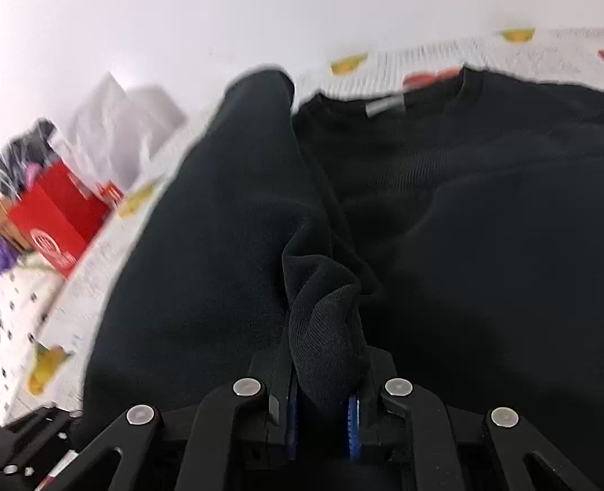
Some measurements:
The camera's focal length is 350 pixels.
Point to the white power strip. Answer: No white power strip in view, so I can't say.
What distance separates point (178, 48) from the camera? Round it. Answer: 0.51 m
At which pixel can you see the black knit sweatshirt, and how far away, in m? Answer: (512, 242), 0.14 m
how far between point (230, 11) and point (122, 114)
Round it. Answer: 0.27 m
